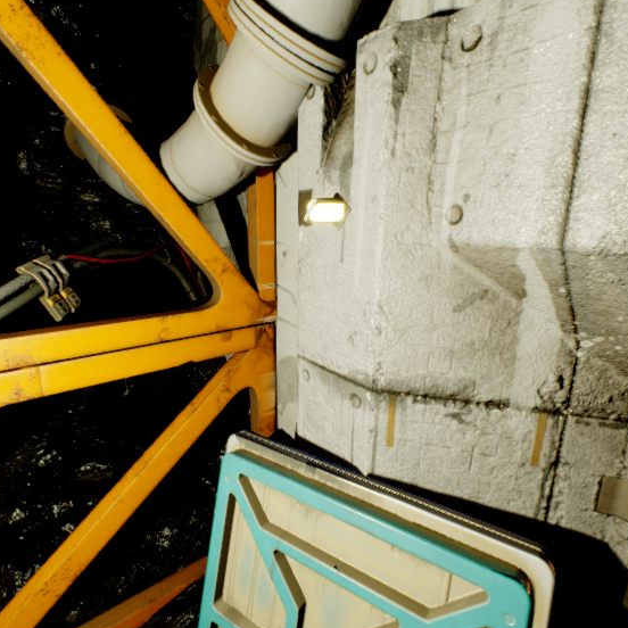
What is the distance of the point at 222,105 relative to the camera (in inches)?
75.2

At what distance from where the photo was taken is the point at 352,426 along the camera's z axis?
6.48ft

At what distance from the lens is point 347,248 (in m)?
1.81

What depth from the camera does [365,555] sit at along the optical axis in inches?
66.6

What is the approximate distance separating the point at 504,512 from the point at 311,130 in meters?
2.14

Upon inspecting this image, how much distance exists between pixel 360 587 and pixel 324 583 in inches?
9.6

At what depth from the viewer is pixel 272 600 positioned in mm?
1918

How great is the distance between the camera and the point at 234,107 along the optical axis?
189 cm

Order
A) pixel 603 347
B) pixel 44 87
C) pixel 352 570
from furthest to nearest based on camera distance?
1. pixel 44 87
2. pixel 352 570
3. pixel 603 347

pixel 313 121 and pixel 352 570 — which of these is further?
pixel 313 121

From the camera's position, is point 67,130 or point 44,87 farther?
point 67,130

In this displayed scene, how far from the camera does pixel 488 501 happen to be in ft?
5.98

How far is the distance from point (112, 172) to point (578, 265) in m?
3.23

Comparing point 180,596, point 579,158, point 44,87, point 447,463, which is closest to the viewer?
point 579,158

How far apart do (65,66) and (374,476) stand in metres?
2.78

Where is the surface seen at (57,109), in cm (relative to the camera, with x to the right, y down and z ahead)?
(-242, -192, 332)

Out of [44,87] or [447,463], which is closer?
[447,463]

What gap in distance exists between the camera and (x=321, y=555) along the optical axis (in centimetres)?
175

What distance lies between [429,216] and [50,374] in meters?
2.33

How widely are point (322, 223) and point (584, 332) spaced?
125 centimetres

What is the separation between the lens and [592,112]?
1131 mm

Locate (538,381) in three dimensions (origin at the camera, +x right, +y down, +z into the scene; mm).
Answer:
(982, 296, 1641)

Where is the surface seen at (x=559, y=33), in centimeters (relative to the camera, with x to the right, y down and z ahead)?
(76, -87, 116)
